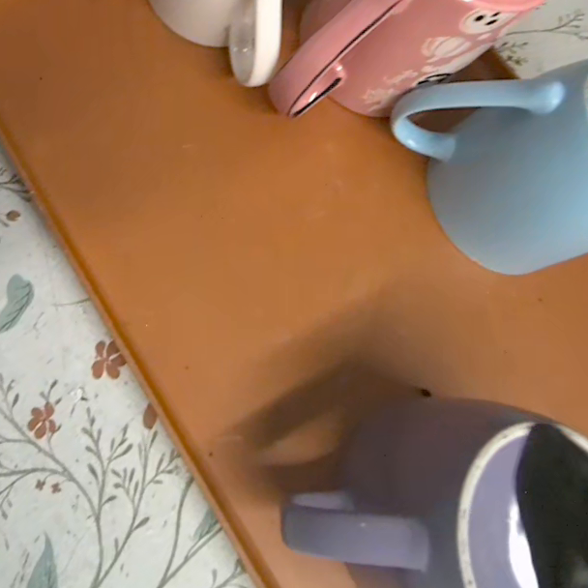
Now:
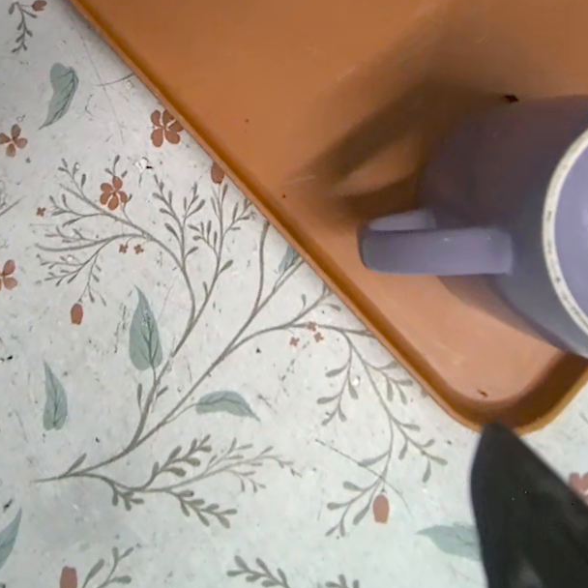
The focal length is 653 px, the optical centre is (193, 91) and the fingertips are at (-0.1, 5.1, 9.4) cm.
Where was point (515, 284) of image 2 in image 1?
[427, 585]
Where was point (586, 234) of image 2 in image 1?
[497, 539]
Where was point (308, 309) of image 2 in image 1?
out of view
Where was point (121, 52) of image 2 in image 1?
[82, 275]
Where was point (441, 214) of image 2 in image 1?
[359, 498]
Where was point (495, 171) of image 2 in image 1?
[412, 462]
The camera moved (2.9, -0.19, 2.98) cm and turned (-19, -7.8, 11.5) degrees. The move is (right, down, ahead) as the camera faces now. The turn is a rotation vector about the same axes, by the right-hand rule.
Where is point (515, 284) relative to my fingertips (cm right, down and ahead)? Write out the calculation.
Same point in image 1: (427, 585)
Lens distortion: small
With the camera's turn undone = (427, 585) rotated by (19, 7.8, -11.5) degrees = (553, 269)
Disparity in x = 553 - 515 = 38 px
Pixels from centre = 553 - 193 = 360 px
Depth = (focal length * move right - pixels from centre * move ahead) / disparity = (653 * 2.9 - 360 * 2.98) / 38 = (1893.7 - 1072.8) / 38 = 820.9 / 38 = 21.6 cm
Right of the camera ~ 10.7 cm
Down from the camera ~ 6.0 cm
From the fingertips = (right, down, depth) - fingertips = (10.7, 6.0, 21.6) - (-0.1, 5.1, 9.4) = (10.8, 0.9, 12.2) cm
If I closed now, would that point be between the fingertips? no
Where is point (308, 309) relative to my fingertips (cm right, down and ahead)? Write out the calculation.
Same point in image 1: out of view, so can't triangulate
Estimated depth ~ 28.1 cm
Right of the camera ~ 4.9 cm
Down from the camera ~ 8.8 cm
From the fingertips = (right, down, depth) - fingertips = (4.9, 8.8, 28.1) - (-0.1, 5.1, 9.4) = (5.0, 3.7, 18.7) cm
If I closed now, would that point be between the fingertips? no
